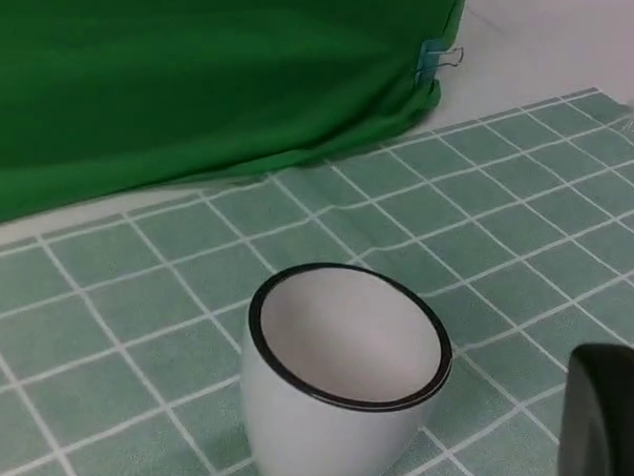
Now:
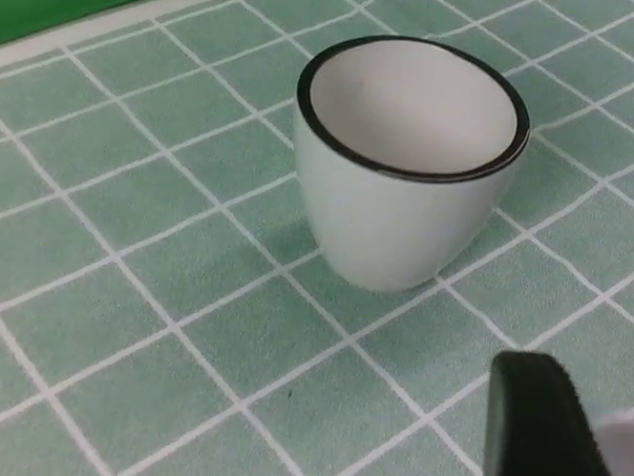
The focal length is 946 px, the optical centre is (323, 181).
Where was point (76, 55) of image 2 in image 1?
[48, 244]
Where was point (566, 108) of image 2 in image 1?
[492, 329]
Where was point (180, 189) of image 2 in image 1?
[129, 386]
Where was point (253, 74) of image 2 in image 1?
[209, 274]
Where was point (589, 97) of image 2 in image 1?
[513, 320]
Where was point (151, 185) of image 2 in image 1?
[103, 380]
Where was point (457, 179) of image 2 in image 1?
[383, 408]
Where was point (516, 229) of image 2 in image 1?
[438, 448]
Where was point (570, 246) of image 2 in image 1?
[486, 468]
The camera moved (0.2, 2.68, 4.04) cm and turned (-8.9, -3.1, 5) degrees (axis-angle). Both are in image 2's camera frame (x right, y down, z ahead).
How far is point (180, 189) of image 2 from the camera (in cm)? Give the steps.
In image 1: (129, 386)
Lens distortion: small
Without the rotation = (129, 386) rotated by (8.9, 3.1, -5) degrees = (197, 248)
Disparity in y = 248 - 189 = 59 px
Pixels from centre = 248 - 181 = 67 px
Depth = (focal length * move down - pixels from centre * move ahead) / disparity = (946 * 2.68 - 67 * 4.04) / 59 = (2535.28 - 270.68) / 59 = 2264.6 / 59 = 38.4 cm
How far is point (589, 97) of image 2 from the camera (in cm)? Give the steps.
In image 1: (513, 320)
Lens distortion: small
Without the rotation = (513, 320) rotated by (8.9, 3.1, -5) degrees = (570, 154)
Disparity in y = 154 - 97 = 57 px
Pixels from centre = 154 - 181 = -27 px
Depth = (focal length * move down - pixels from centre * move ahead) / disparity = (946 * 2.68 - (-27) * 4.04) / 57 = (2535.28 - (-109.08)) / 57 = 2644.36 / 57 = 46.4 cm
